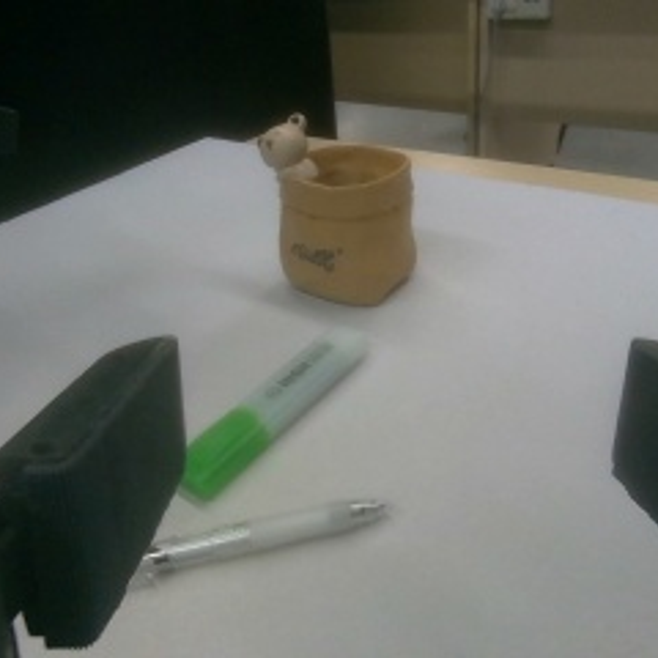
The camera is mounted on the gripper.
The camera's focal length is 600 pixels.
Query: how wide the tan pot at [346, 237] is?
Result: 3.0 inches
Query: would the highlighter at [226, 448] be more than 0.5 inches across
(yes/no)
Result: yes
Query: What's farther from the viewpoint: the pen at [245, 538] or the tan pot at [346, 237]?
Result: the tan pot
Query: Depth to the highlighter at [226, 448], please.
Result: 10.0 inches
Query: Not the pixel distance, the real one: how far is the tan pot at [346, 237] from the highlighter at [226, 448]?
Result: 5.6 inches
